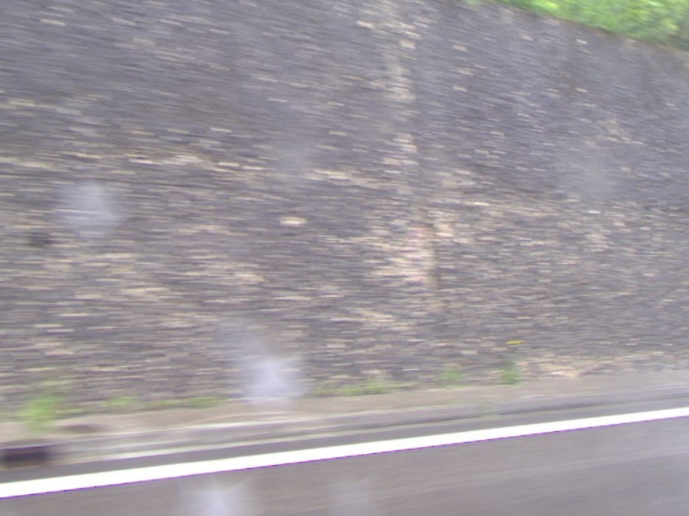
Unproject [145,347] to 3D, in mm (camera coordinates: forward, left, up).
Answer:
(7094, 1867, -810)

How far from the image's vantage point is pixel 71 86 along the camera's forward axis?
24.2 feet

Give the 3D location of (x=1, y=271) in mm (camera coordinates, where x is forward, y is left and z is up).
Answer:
(6513, 3004, -111)

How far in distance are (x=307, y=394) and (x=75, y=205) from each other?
2931 millimetres

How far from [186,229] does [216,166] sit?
0.77 m

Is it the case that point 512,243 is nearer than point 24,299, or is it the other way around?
point 24,299

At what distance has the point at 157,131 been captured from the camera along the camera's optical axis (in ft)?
25.4

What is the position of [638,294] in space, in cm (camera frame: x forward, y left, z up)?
(1139, -410, -50)

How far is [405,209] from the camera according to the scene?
9.35 m

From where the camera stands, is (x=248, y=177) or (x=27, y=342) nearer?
(x=27, y=342)

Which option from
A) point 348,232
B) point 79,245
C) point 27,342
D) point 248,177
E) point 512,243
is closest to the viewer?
point 27,342

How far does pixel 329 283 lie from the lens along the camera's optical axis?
8391 millimetres

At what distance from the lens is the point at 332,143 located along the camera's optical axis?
8991 millimetres

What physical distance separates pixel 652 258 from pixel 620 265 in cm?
83

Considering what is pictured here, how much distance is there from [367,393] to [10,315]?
12.1 ft

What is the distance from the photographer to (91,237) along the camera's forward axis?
7.09 meters

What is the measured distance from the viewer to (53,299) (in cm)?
674

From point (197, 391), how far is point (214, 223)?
1.68 metres

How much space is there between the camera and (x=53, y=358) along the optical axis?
656cm

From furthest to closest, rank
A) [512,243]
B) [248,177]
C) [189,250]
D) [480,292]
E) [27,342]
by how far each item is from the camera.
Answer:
[512,243], [480,292], [248,177], [189,250], [27,342]

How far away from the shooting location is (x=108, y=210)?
23.8 ft

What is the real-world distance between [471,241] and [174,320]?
13.8 ft
